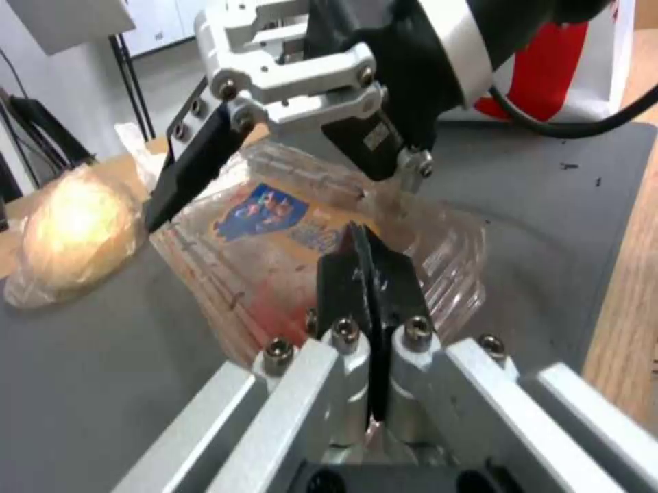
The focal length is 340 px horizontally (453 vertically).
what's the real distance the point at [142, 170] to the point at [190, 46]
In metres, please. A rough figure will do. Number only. 2.81
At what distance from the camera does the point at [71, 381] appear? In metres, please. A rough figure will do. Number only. 0.19
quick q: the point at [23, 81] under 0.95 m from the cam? No.
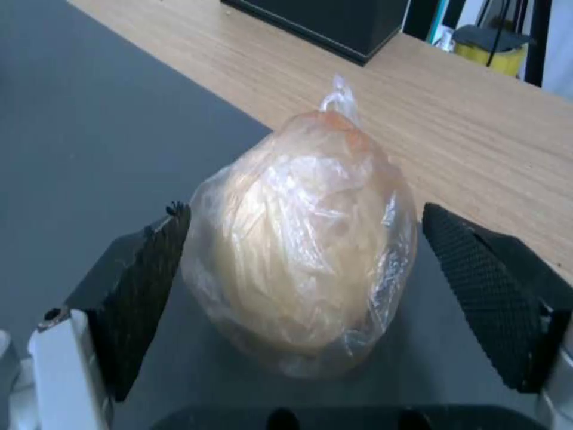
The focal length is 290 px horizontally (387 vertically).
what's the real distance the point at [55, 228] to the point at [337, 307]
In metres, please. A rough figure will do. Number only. 0.14
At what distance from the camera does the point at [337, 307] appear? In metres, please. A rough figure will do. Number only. 0.10
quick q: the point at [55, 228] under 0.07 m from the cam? No.
